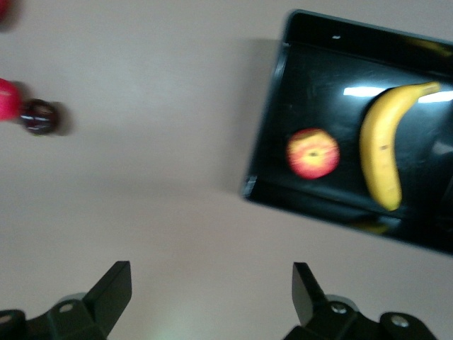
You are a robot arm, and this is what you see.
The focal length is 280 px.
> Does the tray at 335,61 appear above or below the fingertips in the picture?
Above
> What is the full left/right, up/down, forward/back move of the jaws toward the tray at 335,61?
Right by 171 mm, then up by 207 mm, then forward by 267 mm
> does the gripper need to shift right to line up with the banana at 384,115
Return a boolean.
True
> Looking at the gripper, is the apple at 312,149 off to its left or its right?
Right
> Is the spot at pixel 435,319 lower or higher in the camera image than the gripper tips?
Lower
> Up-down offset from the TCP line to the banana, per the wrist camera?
Up by 124 mm
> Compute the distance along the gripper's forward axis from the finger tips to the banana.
Approx. 230 mm
